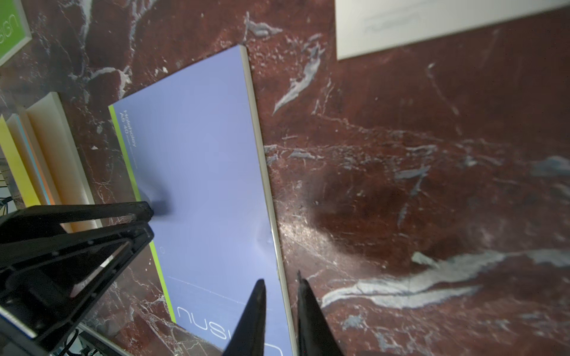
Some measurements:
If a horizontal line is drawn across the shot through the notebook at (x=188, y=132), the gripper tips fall below it.
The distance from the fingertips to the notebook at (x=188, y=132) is 11.4 cm.
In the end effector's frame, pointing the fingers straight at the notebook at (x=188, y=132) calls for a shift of 6.7 cm to the left and 4.9 cm up.
